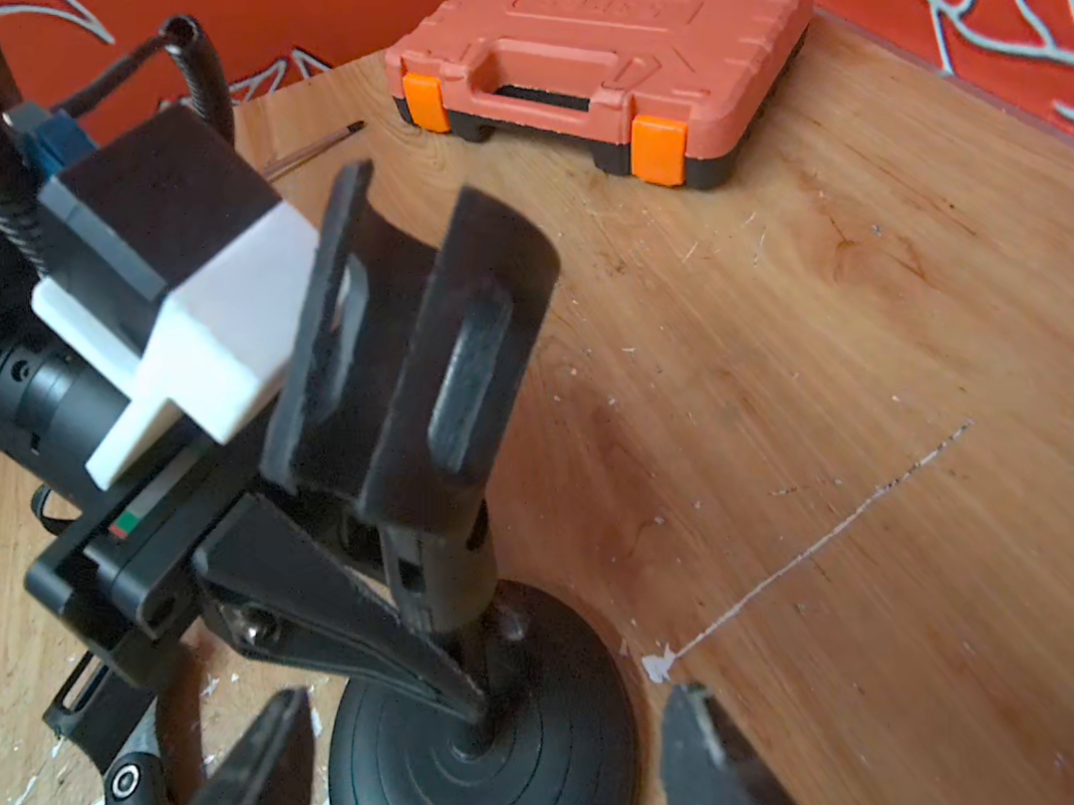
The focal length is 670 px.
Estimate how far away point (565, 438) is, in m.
0.34
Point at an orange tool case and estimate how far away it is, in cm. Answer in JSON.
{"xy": [634, 55], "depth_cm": 44.3}
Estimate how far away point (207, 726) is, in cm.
27.8
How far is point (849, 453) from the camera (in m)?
0.30
